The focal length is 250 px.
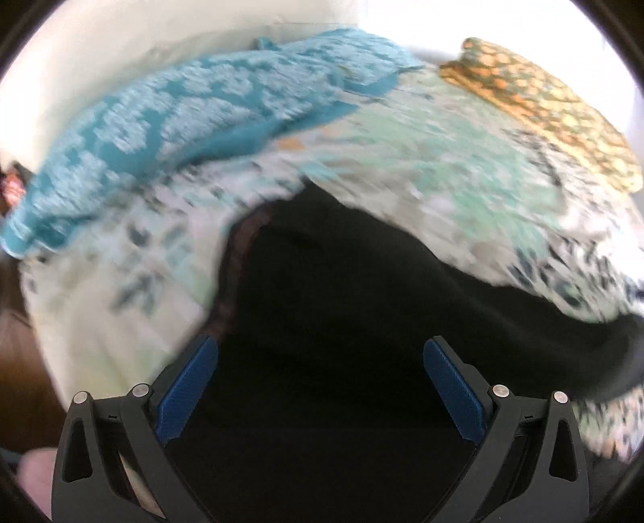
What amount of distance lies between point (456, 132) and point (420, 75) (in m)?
0.59

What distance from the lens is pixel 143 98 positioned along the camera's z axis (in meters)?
0.26

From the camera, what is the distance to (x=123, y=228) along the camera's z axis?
25.9 cm

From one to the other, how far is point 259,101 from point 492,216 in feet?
1.40

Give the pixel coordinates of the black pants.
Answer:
(362, 302)

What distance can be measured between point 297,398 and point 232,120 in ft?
1.30

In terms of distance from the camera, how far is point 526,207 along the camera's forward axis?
0.974 ft

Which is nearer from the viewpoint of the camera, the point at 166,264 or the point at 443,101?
the point at 166,264

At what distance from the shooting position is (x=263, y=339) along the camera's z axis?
17.9 centimetres

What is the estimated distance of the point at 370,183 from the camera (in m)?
0.31

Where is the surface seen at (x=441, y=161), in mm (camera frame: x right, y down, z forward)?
(201, -171, 344)

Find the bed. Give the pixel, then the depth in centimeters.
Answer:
[442,177], 32.1 centimeters

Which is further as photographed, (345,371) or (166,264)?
(166,264)

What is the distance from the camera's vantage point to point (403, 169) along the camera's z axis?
325mm

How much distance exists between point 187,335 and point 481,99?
3.736ft

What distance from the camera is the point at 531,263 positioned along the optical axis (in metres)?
0.24

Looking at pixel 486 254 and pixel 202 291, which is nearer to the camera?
pixel 202 291

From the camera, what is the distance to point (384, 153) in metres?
0.35

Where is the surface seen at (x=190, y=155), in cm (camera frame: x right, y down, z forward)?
(-19.7, -17.0, 31.8)
